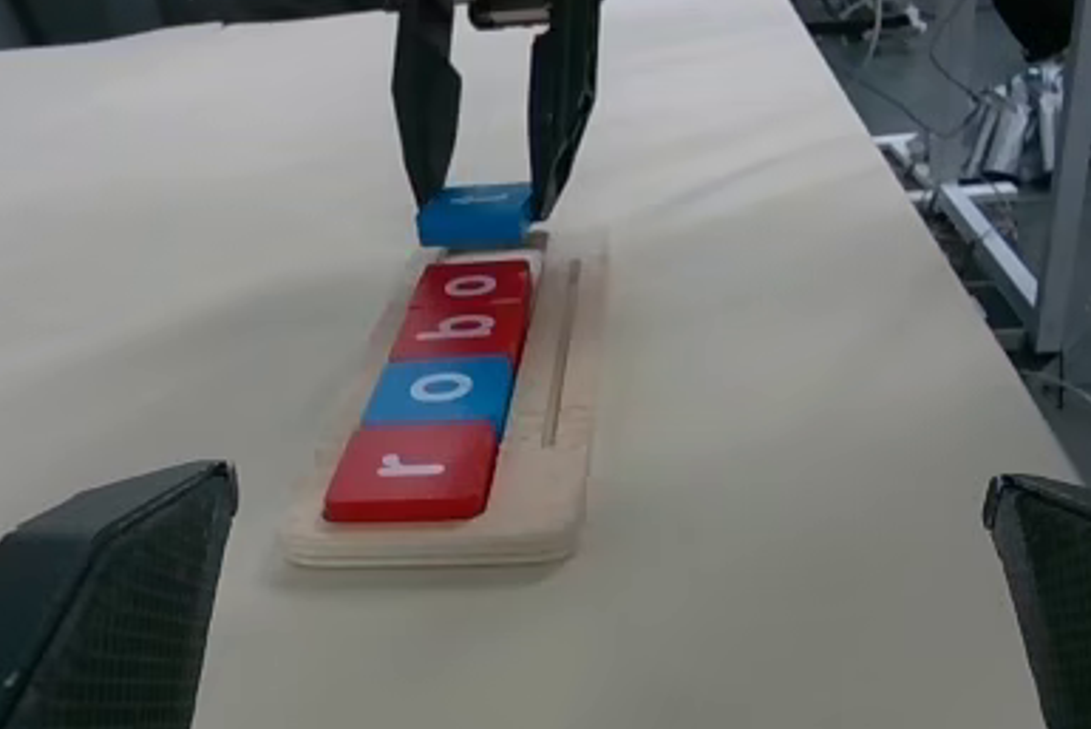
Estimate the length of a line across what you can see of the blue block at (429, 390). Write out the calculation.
Actual size ≈ 3.1 cm
Edge pixels: (378, 385), (511, 399)
Apparent size = sqrt((511 - 378)^2 + (399 - 385)^2) = 134 px
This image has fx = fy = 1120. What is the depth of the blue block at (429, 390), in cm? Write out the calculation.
Depth = focal length * actual size / apparent size = 1120 * 3.1 / 134 = 25.9 cm
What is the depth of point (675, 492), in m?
0.227
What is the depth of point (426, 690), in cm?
18.4
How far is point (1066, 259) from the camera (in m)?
1.414
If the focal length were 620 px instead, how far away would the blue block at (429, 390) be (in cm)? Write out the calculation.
Depth = focal length * actual size / apparent size = 620 * 3.1 / 134 = 14.3 cm
